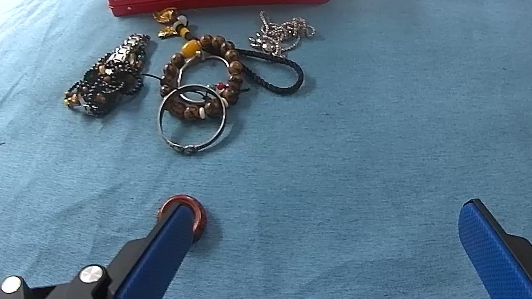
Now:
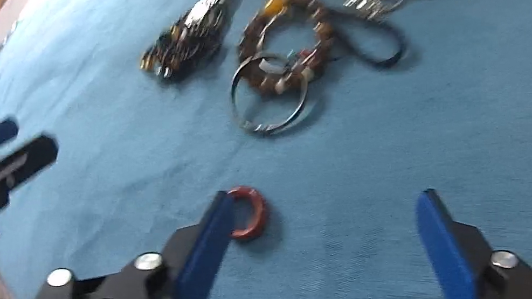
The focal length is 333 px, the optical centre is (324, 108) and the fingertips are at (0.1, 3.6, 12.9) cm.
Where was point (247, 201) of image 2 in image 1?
[187, 206]
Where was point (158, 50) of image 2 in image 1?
[85, 84]
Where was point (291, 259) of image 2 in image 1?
[231, 253]
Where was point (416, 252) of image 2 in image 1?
[339, 229]
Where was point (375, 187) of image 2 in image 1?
[293, 183]
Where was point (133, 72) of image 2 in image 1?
[56, 108]
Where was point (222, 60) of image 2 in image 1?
[145, 94]
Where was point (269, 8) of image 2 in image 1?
[186, 50]
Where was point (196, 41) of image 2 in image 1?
[121, 77]
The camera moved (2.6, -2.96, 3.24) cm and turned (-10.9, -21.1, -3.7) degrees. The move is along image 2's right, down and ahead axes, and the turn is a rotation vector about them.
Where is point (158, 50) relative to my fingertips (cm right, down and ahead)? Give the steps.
In image 1: (85, 84)
Lens distortion: too large to triangulate
Depth ≈ 23.4 cm
Right of the camera ≈ -13.0 cm
Down from the camera ≈ -4.6 cm
Offset = (right, down, depth) − fingertips = (-13.0, -4.6, 23.4) − (0.1, 3.6, 12.9) = (-13.1, -8.2, 10.5) cm
Between the fingers? no
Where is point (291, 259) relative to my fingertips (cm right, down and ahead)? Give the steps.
In image 1: (231, 253)
Lens distortion: large, but it mostly cancels out here
With the camera's turn undone = (231, 253) rotated by (10.9, 21.1, 3.7) degrees = (352, 177)
Parallax in y = 177 − 259 = -82 px
Pixels from centre = 177 − 108 = 69 px
Depth = (focal length × move down − pixels from centre × move ahead) / parallax = (333 × (-2.96) − 69 × 3.24) / (-82) = (-985.68 − 223.56) / (-82) = -1209.24 / (-82) = 14.7 cm
Right of the camera ≈ -1.6 cm
Down from the camera ≈ 7.3 cm
Offset = (right, down, depth) − fingertips = (-1.6, 7.3, 14.7) − (0.1, 3.6, 12.9) = (-1.7, 3.7, 1.8) cm
Between the fingers? no
